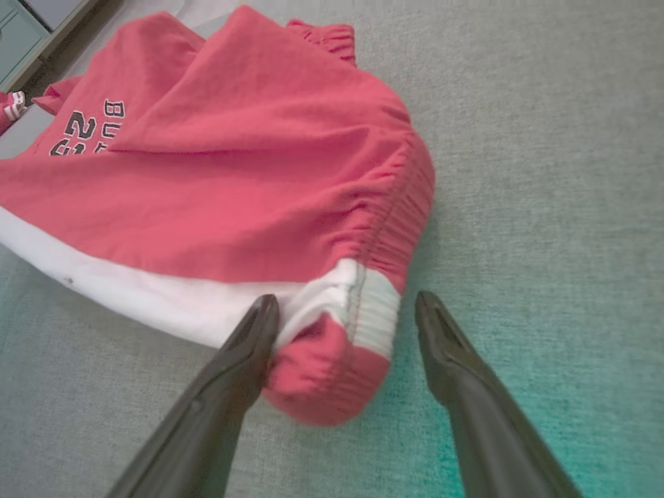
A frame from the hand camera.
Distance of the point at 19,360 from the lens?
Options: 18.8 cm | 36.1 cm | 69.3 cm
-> 18.8 cm
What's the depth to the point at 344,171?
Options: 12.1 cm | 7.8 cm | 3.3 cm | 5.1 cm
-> 12.1 cm
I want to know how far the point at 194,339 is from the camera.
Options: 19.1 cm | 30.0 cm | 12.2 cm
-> 12.2 cm
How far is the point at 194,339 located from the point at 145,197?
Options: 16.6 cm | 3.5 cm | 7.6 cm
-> 7.6 cm
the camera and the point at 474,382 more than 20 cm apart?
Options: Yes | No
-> No
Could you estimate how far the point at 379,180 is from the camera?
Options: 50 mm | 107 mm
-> 107 mm
